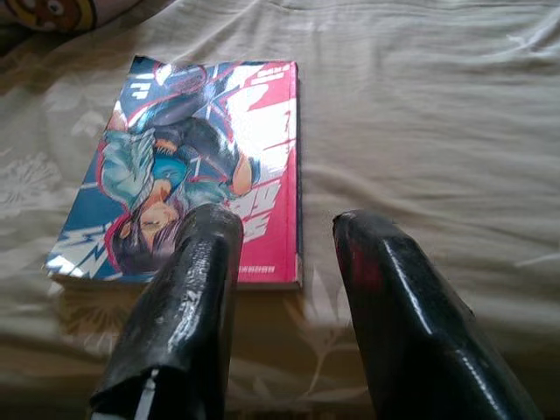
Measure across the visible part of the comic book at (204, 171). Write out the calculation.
Real span: about 15.3 cm
Endpoints: (88, 169), (298, 173)
Span in the image = sqrt((298 - 88)^2 + (173 - 169)^2) = 210 px
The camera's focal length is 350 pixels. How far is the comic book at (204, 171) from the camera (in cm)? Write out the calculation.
Distance from the camera = focal length * real span / span in the image = 350 * 15.3 / 210 = 25.5 cm
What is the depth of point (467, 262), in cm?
21.7
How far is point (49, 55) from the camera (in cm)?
34.2
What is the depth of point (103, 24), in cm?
36.1
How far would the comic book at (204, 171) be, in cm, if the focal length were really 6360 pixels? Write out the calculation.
Distance from the camera = focal length * real span / span in the image = 6360 * 15.3 / 210 = 463.4 cm
